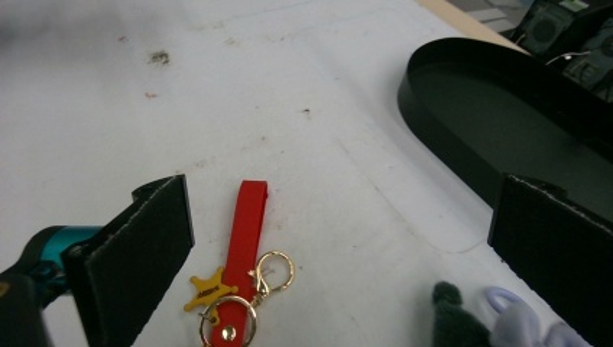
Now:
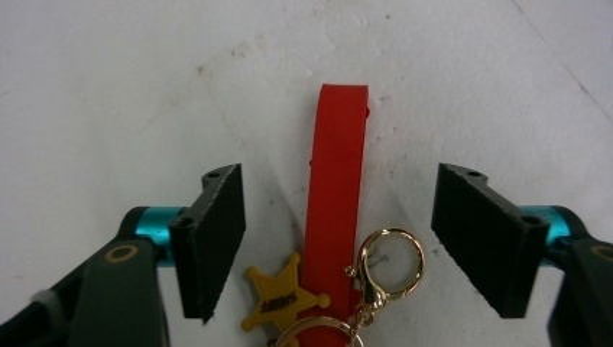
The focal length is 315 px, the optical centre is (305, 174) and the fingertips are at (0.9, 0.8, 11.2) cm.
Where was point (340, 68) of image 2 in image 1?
[255, 175]
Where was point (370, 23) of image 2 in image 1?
[273, 154]
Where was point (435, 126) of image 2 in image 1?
[303, 204]
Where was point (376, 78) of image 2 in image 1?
[274, 180]
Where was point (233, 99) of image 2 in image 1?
[194, 187]
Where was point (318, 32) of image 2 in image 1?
[245, 157]
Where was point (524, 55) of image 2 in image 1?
[348, 172]
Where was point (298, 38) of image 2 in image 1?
[234, 159]
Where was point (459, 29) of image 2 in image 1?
[317, 159]
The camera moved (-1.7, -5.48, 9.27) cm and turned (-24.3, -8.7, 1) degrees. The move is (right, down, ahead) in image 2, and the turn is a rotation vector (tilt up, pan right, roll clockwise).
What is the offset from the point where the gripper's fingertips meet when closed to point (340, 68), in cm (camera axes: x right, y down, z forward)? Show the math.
Same point in image 1: (255, 175)
Lens distortion: small
Corrected for the turn = (255, 175) rotated by (24.3, 8.7, -1) degrees = (300, 34)
Shift in x = 300 - 340 = -40 px
Pixels from centre = 300 - 305 = -5 px
Depth = (focal length * move right - pixels from centre * move ahead) / shift = (315 * (-1.7) - (-5) * 9.27) / (-40) = (-535.5 - (-46.35)) / (-40) = -489.15 / (-40) = 12.2 cm
Right of the camera = (x - centre x) * depth / focal length = (340 - 305) * 12.2 / 315 = 1.4 cm
Down from the camera = (y - centre y) * depth / focal length = (68 - 174) * 12.2 / 315 = -4.1 cm
Offset = (right, down, depth) - fingertips = (1.4, -4.1, 12.2) - (0.9, 0.8, 11.2) = (0.5, -4.9, 1.0) cm
Between the fingers? no
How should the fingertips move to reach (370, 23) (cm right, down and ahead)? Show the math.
Same point in image 1: (273, 154)
Lens distortion: small
Corrected for the turn = (273, 154) rotated by (24.3, 8.7, -1) degrees = (319, 7)
Shift in x = 319 - 370 = -51 px
Pixels from centre = 319 - 305 = 14 px
Depth = (focal length * move right - pixels from centre * move ahead) / shift = (315 * (-1.7) - 14 * 9.27) / (-51) = (-535.5 - 129.78) / (-51) = -665.28 / (-51) = 13.0 cm
Right of the camera = (x - centre x) * depth / focal length = (370 - 305) * 13.0 / 315 = 2.7 cm
Down from the camera = (y - centre y) * depth / focal length = (23 - 174) * 13.0 / 315 = -6.2 cm
Offset = (right, down, depth) - fingertips = (2.7, -6.2, 13.0) - (0.9, 0.8, 11.2) = (1.8, -7.0, 1.8) cm
Between the fingers? no
